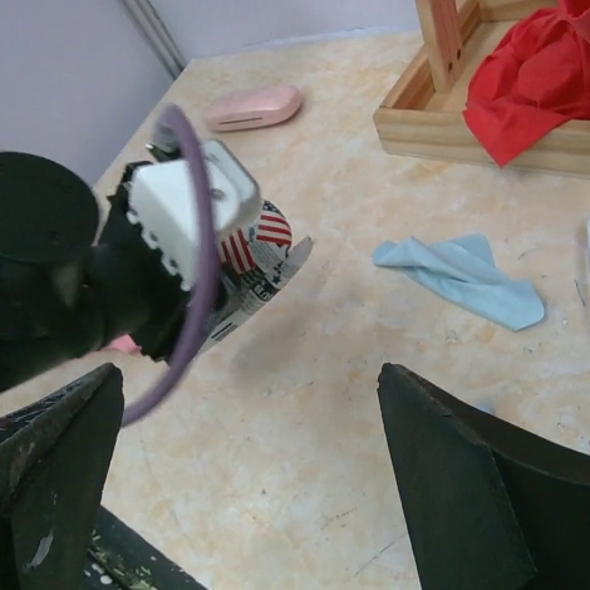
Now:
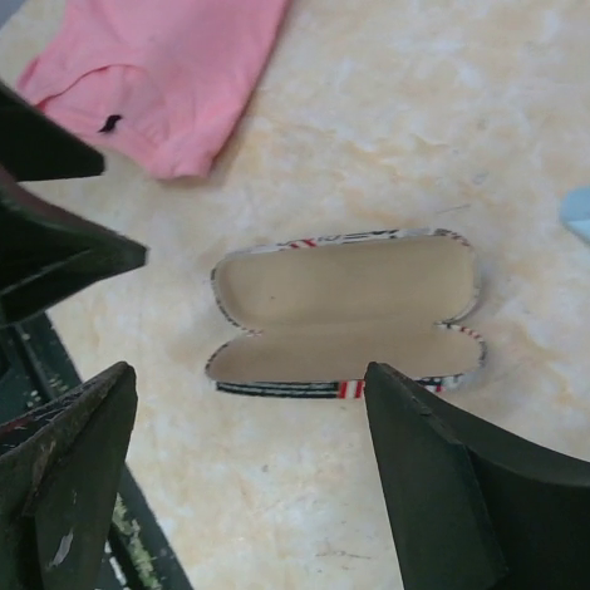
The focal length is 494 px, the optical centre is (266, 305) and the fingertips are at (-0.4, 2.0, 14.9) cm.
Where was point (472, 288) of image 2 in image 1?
[345, 318]
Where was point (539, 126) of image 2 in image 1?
[344, 230]
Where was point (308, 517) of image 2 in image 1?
[305, 507]
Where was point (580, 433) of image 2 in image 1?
[439, 361]
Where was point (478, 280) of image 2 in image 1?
[347, 313]
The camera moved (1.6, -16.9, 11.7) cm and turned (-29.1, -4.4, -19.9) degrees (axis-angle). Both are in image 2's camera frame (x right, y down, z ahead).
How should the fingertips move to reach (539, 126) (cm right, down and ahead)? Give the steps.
Match in image 1: (344, 230)
Lens distortion: small
Without the rotation = (344, 230) rotated by (29.1, 4.4, 19.9) degrees = (483, -24)
Shift in y = -24 - 126 = -150 px
Pixels from centre = -24 - 305 = -329 px
Depth = (focal length · move down - pixels from centre · move ahead) / shift = (494 · (-16.9) - (-329) · 11.7) / (-150) = (-8348.6 - (-3849.3)) / (-150) = -4499.3 / (-150) = 30.0 cm
Right of the camera ≈ 16.8 cm
Down from the camera ≈ -11.1 cm
Offset = (right, down, depth) - fingertips = (16.8, -11.1, 30.0) - (-0.4, 2.0, 14.9) = (17.2, -13.1, 15.1) cm
Between the fingers? no
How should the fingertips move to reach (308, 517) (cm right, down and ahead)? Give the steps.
Match in image 1: (305, 507)
Lens distortion: small
Without the rotation = (305, 507) rotated by (29.1, 4.4, 19.9) degrees = (315, 258)
Shift in y = 258 - 517 = -259 px
Pixels from centre = 258 - 305 = -47 px
Depth = (focal length · move down - pixels from centre · move ahead) / shift = (494 · (-16.9) - (-47) · 11.7) / (-259) = (-8348.6 - (-549.9)) / (-259) = -7798.7 / (-259) = 30.1 cm
Right of the camera = (x - centre x) · depth / focal length = (308 - 266) · 30.1 / 494 = 2.6 cm
Down from the camera = (y - centre y) · depth / focal length = (517 - 305) · 30.1 / 494 = 12.9 cm
Offset = (right, down, depth) - fingertips = (2.6, 12.9, 30.1) - (-0.4, 2.0, 14.9) = (3.0, 10.9, 15.2) cm
Between the fingers? no
